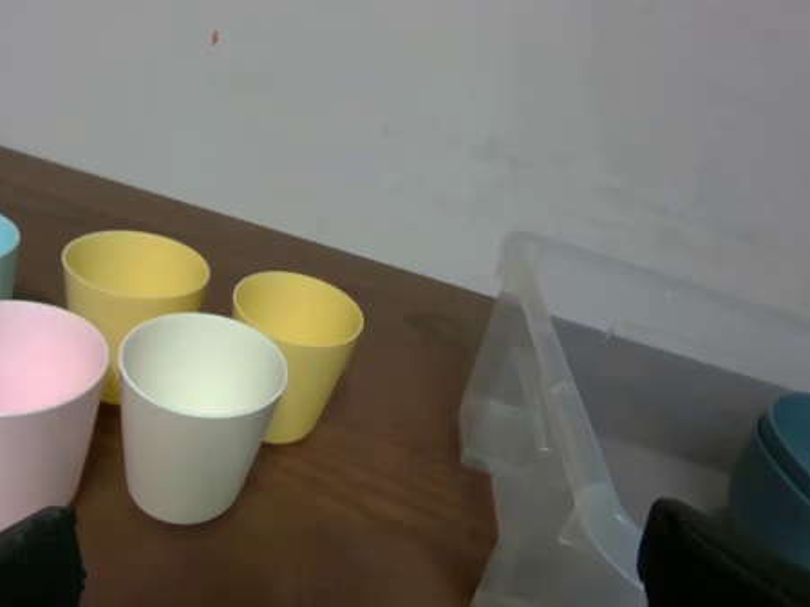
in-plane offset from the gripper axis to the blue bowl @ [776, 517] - right 24.0 cm / down 16.8 cm
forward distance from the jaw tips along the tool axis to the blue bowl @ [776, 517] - 17.5 cm
